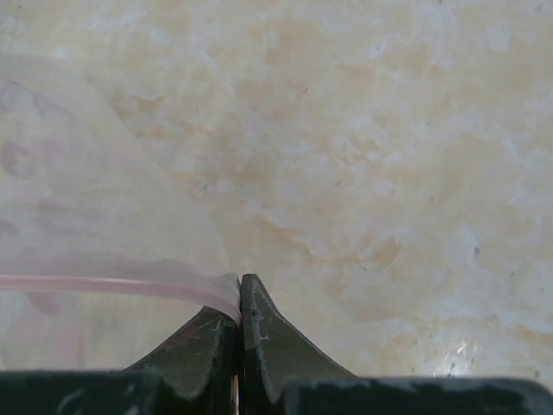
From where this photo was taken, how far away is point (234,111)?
0.350 meters
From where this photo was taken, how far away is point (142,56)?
0.370 meters
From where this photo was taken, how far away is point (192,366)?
0.075 meters
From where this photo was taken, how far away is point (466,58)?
0.330 meters
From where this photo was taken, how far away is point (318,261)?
0.322 meters
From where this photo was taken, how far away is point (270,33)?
0.356 meters
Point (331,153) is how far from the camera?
0.333 meters
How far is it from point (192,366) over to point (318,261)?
0.251 meters
